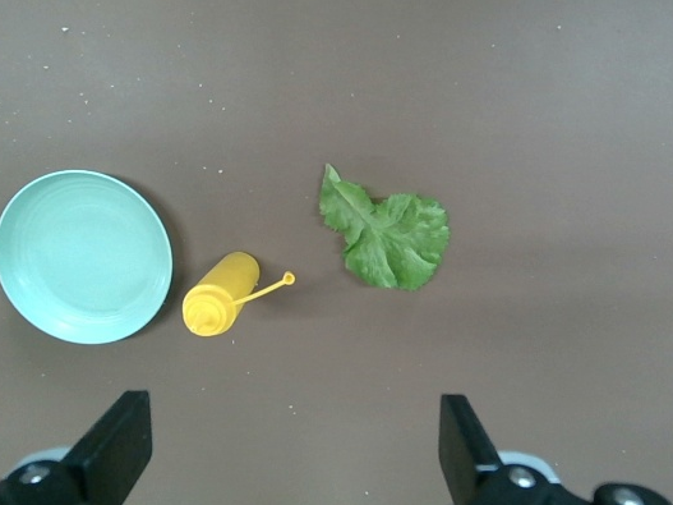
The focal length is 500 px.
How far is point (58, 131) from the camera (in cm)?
54.7
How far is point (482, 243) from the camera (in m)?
0.567
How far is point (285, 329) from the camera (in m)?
0.585
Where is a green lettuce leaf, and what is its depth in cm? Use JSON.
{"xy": [396, 237], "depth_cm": 55.7}
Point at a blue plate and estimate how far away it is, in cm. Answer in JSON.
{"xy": [83, 261], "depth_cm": 56.7}
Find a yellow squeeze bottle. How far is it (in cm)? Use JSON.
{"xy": [215, 301], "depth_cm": 42.3}
